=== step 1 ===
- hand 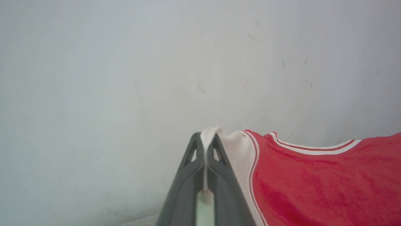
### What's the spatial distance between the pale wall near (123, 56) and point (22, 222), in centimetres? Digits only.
49.4

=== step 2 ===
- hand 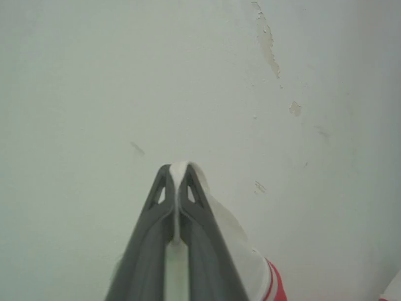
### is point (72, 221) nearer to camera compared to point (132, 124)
yep

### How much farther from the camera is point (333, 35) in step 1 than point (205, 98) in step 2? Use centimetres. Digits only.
14.7

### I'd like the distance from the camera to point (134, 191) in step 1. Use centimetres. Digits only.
47.4

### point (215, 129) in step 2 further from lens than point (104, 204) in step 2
yep

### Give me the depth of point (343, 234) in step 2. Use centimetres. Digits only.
25.7

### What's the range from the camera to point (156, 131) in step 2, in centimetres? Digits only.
19.9

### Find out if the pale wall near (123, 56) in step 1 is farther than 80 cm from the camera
nope

